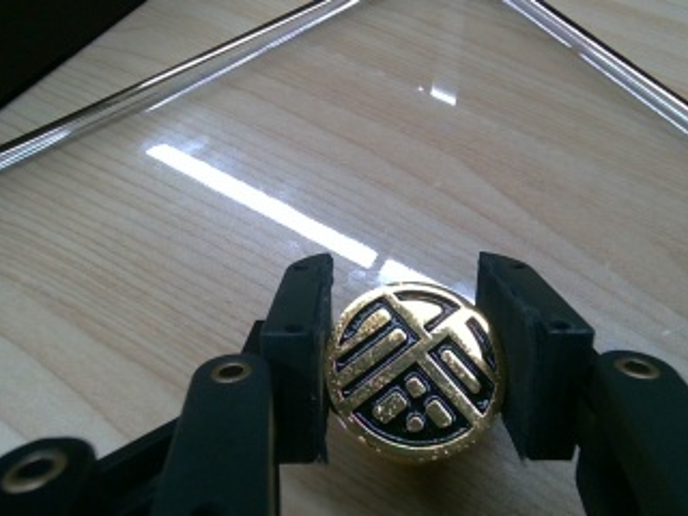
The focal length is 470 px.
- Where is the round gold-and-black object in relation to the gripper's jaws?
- Between the two jaws
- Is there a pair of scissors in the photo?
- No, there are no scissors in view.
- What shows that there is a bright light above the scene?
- Bright white reflections on the surface
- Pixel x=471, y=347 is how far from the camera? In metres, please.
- 0.079 m.
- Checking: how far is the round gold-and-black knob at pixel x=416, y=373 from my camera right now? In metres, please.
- 0.077 m or so.
